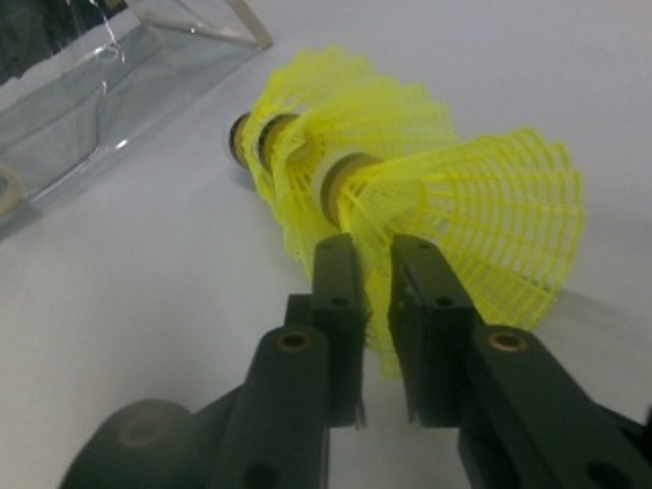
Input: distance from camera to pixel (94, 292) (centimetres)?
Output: About 19.0 cm from the camera.
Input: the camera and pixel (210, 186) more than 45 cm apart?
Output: No
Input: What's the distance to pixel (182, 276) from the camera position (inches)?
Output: About 7.1 in.
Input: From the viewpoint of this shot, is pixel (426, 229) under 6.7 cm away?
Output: No
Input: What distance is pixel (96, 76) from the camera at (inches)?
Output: Approximately 14.6 in.
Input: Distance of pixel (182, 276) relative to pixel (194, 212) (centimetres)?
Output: Straight line: 3.8 cm.
